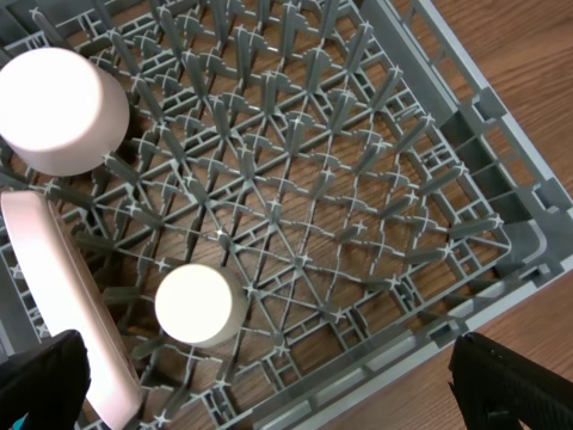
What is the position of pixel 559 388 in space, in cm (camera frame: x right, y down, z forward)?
(4.6, 2.9, 6.7)

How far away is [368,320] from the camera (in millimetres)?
395

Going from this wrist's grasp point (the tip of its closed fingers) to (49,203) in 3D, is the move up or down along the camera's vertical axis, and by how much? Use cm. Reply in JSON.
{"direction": "up", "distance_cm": 4.2}

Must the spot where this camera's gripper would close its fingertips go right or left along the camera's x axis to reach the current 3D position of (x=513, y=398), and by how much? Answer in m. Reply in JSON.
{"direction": "right", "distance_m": 0.047}

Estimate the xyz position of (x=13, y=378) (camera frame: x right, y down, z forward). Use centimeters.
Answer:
(-4.9, 2.9, 6.7)

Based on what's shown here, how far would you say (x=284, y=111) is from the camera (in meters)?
0.426

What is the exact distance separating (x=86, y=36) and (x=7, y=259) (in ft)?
0.853

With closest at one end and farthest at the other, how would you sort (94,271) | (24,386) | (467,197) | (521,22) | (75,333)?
1. (24,386)
2. (75,333)
3. (94,271)
4. (467,197)
5. (521,22)

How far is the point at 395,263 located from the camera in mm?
404

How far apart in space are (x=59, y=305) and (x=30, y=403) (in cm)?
15.7

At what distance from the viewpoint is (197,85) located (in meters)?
0.402

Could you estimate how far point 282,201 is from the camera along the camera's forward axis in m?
0.411

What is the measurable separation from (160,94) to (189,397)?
31.6 cm

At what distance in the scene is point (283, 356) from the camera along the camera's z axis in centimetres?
38.0

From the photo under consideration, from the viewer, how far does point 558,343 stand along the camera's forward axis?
0.409 m

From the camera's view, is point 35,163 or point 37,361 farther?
point 35,163

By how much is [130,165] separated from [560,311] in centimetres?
48.0

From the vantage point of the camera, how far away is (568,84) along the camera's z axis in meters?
0.464

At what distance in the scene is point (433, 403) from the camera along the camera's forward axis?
1.287 ft

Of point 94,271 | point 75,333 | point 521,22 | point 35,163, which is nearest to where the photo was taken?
point 75,333

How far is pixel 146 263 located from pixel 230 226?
95mm

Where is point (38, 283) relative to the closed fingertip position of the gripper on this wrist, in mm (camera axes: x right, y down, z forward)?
(-135, 4, 116)

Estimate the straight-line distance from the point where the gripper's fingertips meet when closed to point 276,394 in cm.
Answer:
31.1

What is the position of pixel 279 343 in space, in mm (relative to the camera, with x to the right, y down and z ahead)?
(-7, 125, 379)

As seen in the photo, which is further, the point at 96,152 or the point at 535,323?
the point at 535,323

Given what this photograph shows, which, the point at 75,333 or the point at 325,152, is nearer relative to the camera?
the point at 75,333

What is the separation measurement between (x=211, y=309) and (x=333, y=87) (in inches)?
11.13
